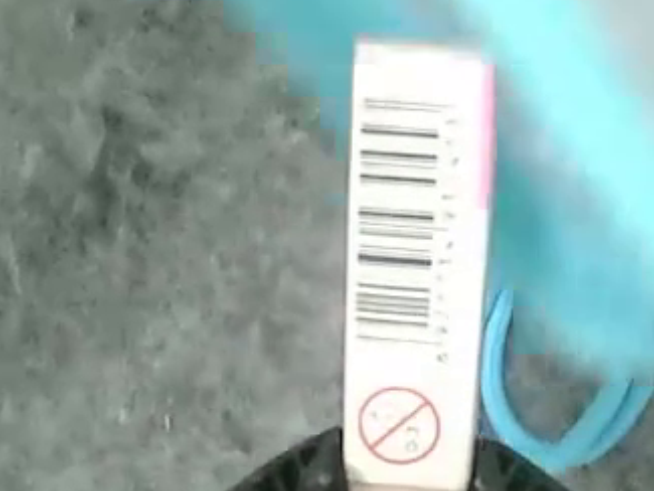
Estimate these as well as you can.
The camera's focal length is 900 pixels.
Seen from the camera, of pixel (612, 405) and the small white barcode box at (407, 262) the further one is pixel (612, 405).
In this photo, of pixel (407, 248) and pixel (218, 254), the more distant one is pixel (218, 254).
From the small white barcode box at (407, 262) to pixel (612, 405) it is 12 cm.
